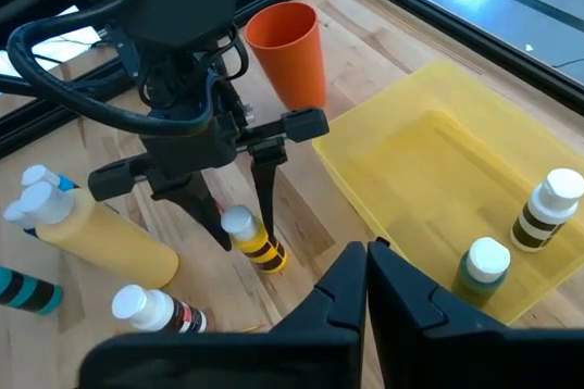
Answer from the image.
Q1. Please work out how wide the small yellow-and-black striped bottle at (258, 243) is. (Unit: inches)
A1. ~1.1 in

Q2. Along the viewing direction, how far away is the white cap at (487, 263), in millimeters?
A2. ~241 mm

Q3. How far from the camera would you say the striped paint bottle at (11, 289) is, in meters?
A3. ~0.352 m

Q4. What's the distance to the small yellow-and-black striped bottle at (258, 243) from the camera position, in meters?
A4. ~0.318 m

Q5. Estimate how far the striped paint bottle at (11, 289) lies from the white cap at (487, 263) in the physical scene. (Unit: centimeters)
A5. ~44.8 cm

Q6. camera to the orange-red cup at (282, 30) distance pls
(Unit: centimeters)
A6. ~43.6 cm

